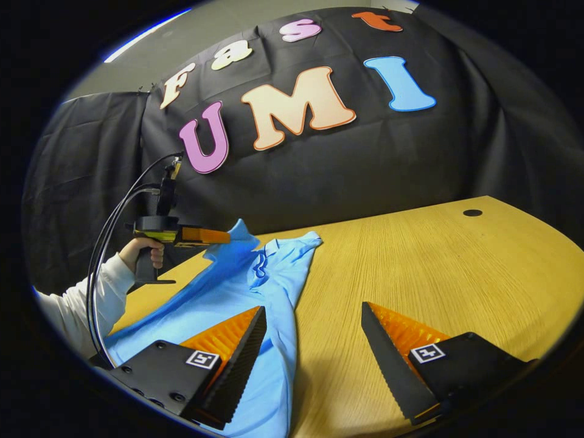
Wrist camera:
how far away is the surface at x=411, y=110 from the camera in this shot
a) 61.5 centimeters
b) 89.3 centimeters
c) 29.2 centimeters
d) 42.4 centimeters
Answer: d)
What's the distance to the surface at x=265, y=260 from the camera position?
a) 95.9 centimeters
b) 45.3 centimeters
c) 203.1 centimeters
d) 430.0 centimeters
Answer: b)
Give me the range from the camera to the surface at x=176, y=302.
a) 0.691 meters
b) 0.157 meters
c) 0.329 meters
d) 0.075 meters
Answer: c)
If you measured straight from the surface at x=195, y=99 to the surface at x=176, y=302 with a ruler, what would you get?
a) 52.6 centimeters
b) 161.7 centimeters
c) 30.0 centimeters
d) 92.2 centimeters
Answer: d)
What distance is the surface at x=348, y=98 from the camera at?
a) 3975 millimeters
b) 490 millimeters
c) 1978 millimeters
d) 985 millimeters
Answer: b)
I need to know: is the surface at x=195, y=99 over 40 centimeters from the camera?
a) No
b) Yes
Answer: b)
